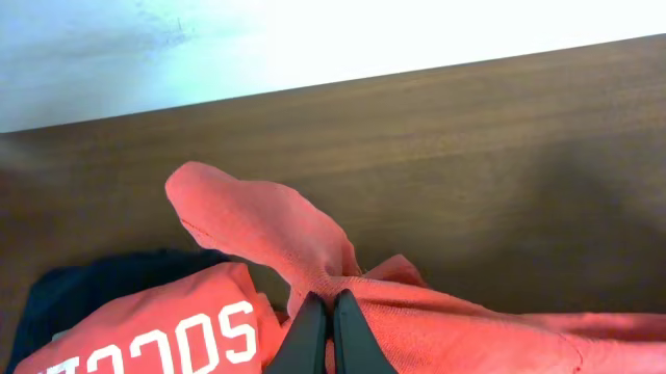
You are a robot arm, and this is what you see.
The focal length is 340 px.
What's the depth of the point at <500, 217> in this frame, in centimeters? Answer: It's about 40.7cm away.
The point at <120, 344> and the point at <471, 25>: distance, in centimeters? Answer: About 51.8cm, straight-line.
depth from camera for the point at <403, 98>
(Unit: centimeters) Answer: Around 48.7cm.
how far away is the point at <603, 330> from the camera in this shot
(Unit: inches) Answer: About 12.9in from the camera.
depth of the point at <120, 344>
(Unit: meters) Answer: Close to 0.271m.
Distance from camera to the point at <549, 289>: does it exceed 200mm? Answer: Yes
